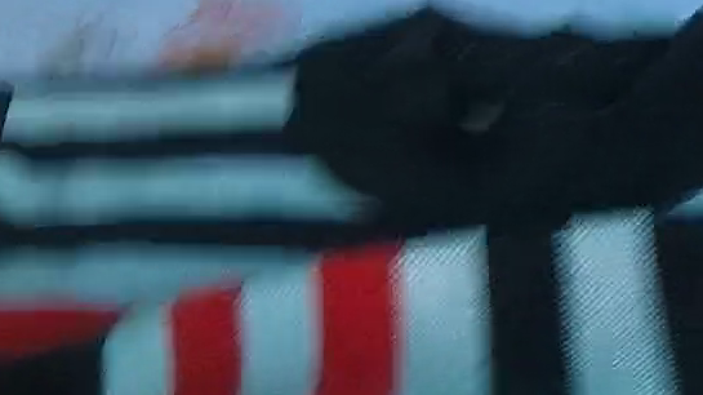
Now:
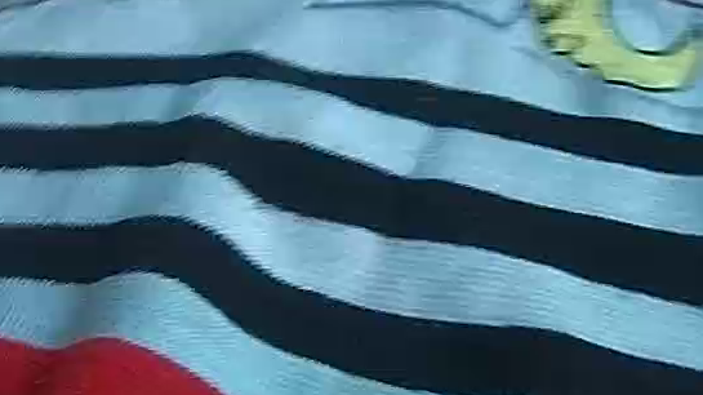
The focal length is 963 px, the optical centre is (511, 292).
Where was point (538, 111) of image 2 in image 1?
out of view
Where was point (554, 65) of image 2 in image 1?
out of view
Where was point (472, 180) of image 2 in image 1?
out of view
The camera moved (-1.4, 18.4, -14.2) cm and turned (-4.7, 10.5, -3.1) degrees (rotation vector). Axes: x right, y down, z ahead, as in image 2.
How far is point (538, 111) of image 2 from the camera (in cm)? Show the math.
Same point in image 1: out of view, so can't triangulate
Estimated depth ≈ 24.1 cm
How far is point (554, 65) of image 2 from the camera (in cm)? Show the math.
Same point in image 1: out of view, so can't triangulate
Estimated depth ≈ 25.5 cm
